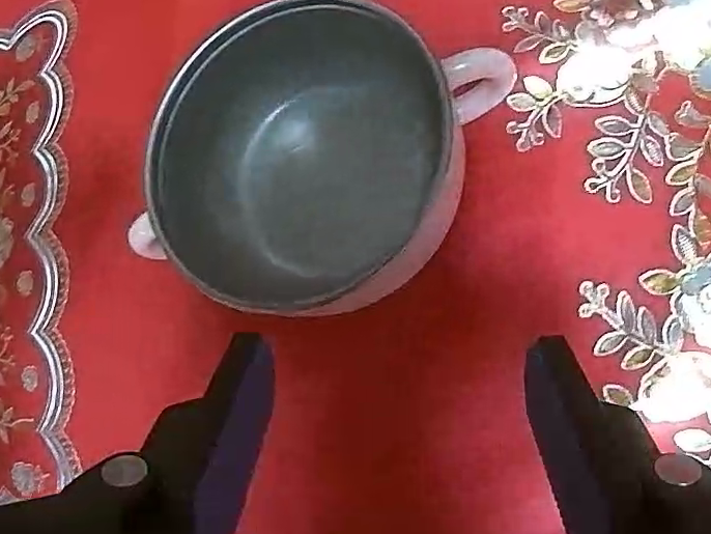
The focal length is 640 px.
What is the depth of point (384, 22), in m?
0.195
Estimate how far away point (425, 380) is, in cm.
20.4
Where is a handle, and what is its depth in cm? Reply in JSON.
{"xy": [478, 75], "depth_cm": 22.2}
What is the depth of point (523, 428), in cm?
19.1
